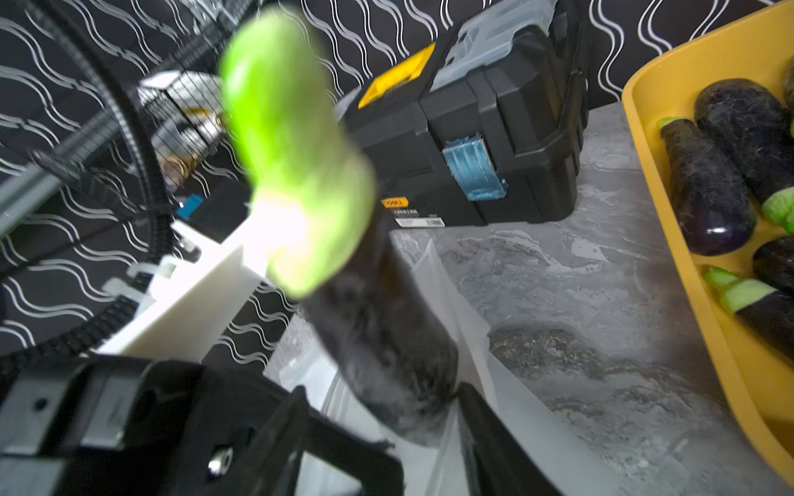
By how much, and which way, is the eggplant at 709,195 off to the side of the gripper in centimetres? Right: 24.7 centimeters
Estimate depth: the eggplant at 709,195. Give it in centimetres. 21.2 centimeters
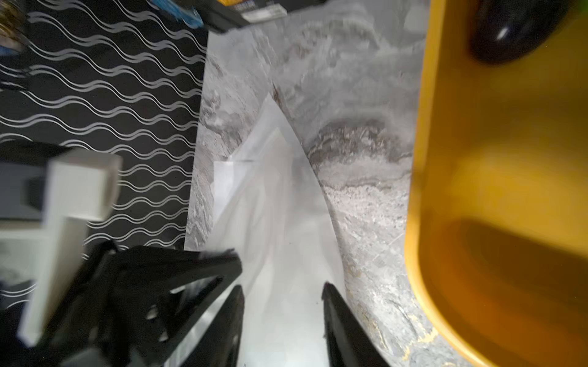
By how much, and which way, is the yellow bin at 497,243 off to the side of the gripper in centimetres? Right: 14.7 centimeters
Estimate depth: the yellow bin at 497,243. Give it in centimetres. 14.3 centimeters
